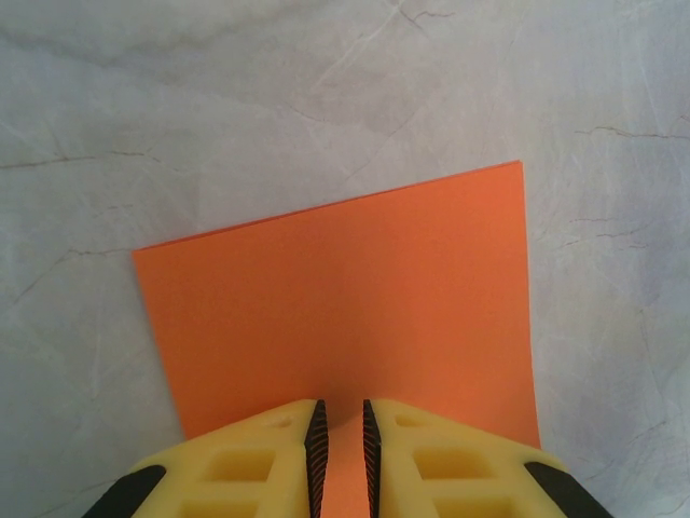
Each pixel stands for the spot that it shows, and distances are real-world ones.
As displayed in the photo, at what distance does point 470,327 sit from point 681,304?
0.112 meters

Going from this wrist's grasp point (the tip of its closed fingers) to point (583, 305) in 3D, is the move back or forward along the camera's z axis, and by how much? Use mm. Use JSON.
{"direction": "forward", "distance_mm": 40}

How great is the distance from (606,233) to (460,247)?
0.062 metres

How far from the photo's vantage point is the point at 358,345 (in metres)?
0.094

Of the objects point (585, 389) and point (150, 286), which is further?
point (585, 389)

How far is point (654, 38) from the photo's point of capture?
129 millimetres

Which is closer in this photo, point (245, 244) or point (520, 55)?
point (245, 244)

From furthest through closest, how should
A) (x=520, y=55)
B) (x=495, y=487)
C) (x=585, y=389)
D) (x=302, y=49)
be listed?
1. (x=585, y=389)
2. (x=520, y=55)
3. (x=302, y=49)
4. (x=495, y=487)

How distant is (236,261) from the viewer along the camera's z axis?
3.11 inches

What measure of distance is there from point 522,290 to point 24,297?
0.113 m

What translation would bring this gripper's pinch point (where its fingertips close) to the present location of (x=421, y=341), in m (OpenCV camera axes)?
(0.019, -0.016, 0.009)

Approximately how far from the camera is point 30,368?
6.7 centimetres

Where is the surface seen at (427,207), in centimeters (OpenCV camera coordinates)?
(2.0, -1.2, 9.8)

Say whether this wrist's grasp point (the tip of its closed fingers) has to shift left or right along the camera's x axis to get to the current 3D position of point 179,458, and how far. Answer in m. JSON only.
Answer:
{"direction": "left", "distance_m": 0.025}

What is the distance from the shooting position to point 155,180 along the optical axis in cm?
7.1

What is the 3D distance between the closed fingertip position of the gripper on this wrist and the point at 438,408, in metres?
0.030

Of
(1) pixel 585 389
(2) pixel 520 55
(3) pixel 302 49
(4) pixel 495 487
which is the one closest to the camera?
(4) pixel 495 487

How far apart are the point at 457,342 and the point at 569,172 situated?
0.195ft

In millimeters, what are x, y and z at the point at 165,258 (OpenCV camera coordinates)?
(-30, 0, 73)

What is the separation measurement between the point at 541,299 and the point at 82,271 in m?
0.115

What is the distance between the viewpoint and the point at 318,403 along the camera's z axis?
0.086 meters

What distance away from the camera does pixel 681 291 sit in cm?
16.0

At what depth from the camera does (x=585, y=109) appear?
11.9 cm

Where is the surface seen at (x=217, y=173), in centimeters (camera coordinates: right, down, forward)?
(-2.2, -1.6, 7.6)

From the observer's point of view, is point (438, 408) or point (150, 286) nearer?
point (150, 286)

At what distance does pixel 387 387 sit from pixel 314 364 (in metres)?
0.021

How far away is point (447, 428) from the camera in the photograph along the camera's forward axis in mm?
73
